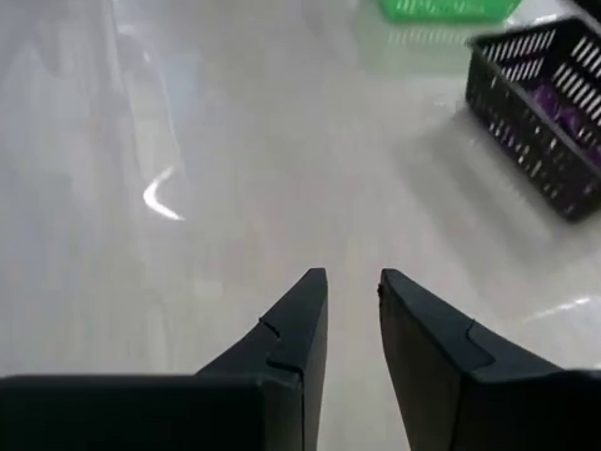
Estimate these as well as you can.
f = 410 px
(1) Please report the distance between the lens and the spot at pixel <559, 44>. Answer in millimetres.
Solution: 314 millimetres
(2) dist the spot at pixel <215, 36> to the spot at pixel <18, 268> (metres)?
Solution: 0.236 metres
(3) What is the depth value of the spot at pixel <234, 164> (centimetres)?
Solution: 27.8 centimetres
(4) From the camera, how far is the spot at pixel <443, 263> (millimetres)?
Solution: 246 millimetres
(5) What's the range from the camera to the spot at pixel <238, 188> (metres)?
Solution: 0.267 metres
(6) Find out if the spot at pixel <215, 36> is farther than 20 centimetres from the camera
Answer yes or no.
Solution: Yes
